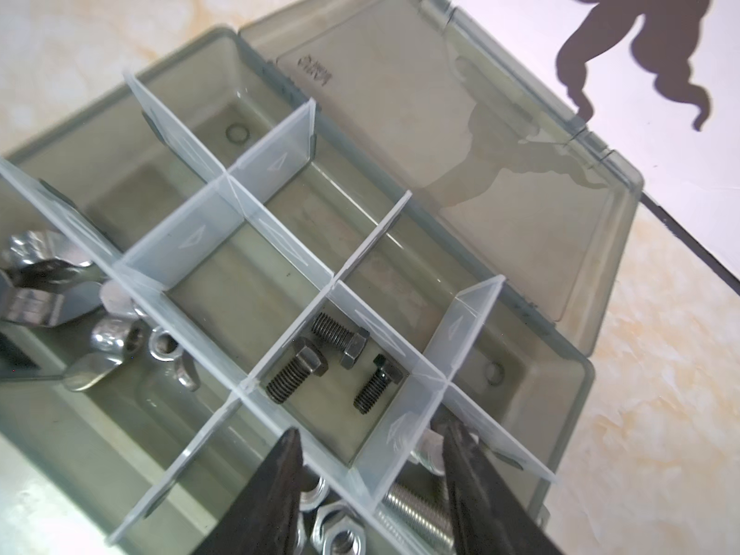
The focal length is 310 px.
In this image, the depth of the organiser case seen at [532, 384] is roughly 0.22 m.
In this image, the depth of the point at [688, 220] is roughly 0.31 m.
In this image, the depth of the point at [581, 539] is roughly 0.21 m.
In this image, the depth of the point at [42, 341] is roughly 0.17 m.
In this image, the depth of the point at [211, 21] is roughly 0.23 m.
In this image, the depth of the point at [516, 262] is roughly 0.24 m.
